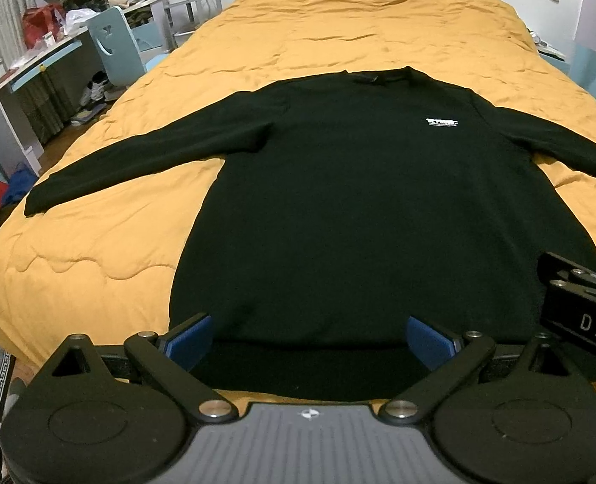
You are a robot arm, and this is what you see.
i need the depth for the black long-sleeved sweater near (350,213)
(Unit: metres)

Around 0.43 metres.

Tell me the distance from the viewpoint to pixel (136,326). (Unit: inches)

I'd estimate 14 inches.

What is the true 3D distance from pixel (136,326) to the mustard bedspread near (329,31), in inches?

Approximately 48 inches.

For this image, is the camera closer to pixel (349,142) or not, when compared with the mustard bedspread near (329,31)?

yes

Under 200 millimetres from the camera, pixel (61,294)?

no

